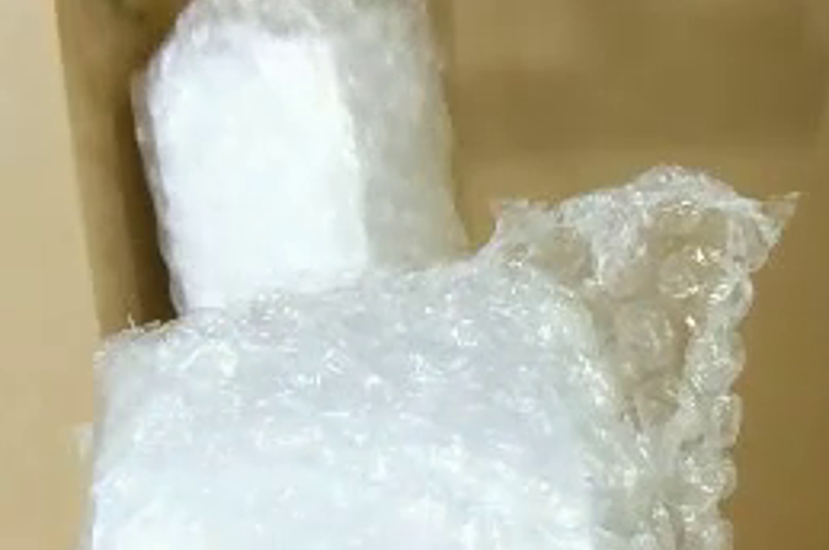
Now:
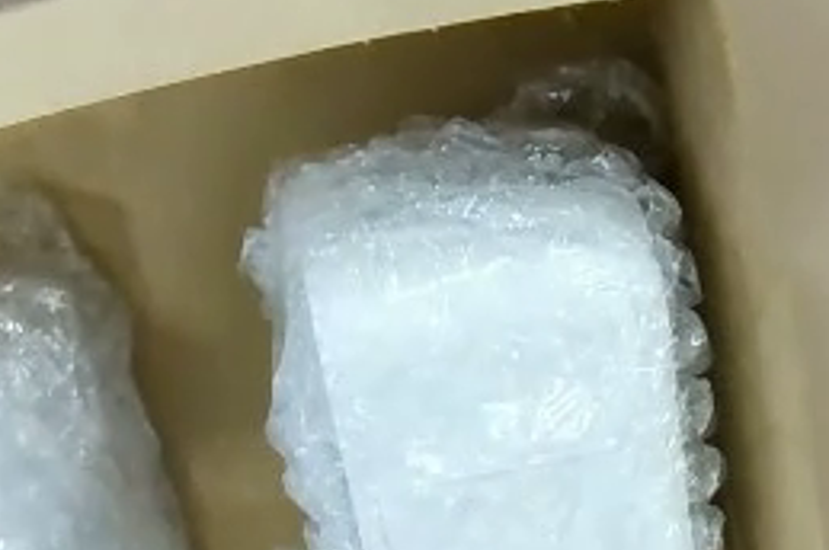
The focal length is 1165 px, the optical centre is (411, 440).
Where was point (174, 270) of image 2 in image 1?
[480, 19]
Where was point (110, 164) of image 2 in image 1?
out of view
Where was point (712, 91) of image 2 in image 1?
out of view
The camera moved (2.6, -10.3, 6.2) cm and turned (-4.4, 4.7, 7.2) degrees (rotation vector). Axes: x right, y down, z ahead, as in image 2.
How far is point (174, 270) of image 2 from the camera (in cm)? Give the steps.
Same point in image 1: (480, 19)
Lens distortion: too large to triangulate
Estimated depth ≈ 23.2 cm
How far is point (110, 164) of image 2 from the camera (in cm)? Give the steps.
Same point in image 1: out of view, so can't triangulate
Estimated depth ≈ 22.5 cm
